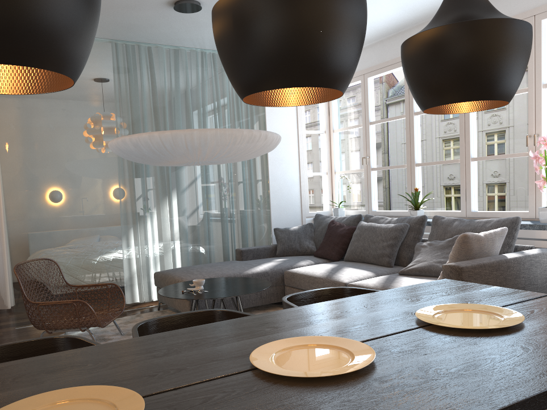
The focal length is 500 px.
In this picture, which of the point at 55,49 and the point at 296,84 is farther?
the point at 296,84

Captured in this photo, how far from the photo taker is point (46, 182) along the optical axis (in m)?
4.84

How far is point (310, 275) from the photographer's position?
14.7ft

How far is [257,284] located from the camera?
3.75m

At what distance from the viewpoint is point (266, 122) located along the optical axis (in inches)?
240

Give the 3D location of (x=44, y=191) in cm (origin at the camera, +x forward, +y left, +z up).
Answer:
(483, 220, 13)

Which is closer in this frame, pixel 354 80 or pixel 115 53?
pixel 115 53

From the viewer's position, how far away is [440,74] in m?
1.61

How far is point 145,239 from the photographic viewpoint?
5324 mm

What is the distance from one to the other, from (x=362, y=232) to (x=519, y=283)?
5.83ft

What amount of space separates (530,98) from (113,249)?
4.10 metres

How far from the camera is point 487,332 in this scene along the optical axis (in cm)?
158

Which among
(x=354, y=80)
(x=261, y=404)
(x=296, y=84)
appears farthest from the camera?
(x=354, y=80)

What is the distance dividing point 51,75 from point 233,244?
4731 millimetres

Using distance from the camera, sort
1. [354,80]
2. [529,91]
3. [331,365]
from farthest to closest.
[354,80] → [529,91] → [331,365]

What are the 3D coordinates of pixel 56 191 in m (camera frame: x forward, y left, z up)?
(4.88, 2.11, 0.13)

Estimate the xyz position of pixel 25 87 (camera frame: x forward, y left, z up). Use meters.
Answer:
(1.17, 0.57, 0.27)

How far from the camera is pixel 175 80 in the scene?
5.52m

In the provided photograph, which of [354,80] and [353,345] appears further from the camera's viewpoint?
[354,80]

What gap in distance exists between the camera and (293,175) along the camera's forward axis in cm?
629

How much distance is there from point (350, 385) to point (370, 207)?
16.0 ft

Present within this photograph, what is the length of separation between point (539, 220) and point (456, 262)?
124 cm

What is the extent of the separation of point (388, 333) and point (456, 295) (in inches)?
26.1
